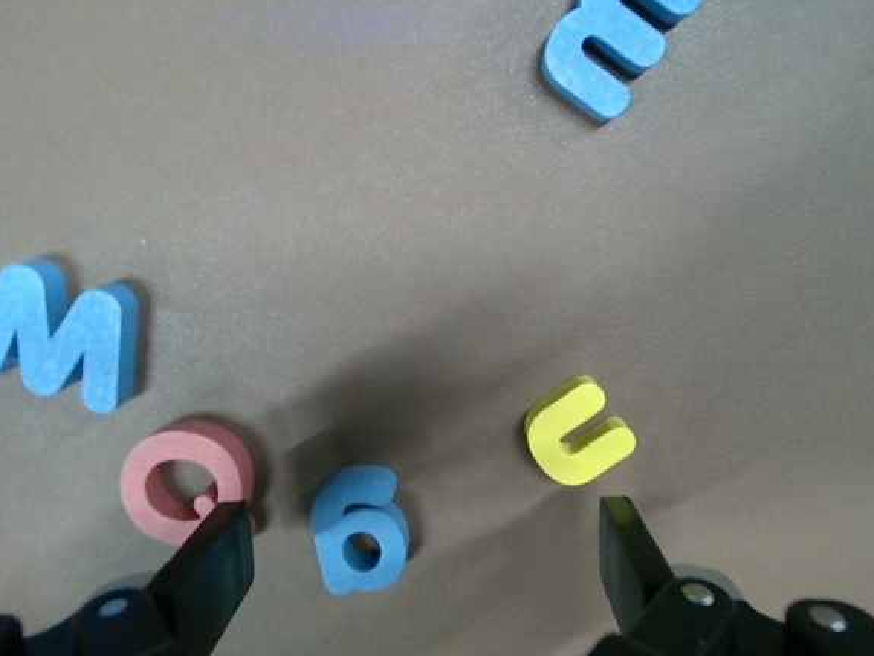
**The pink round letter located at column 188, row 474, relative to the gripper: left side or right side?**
left

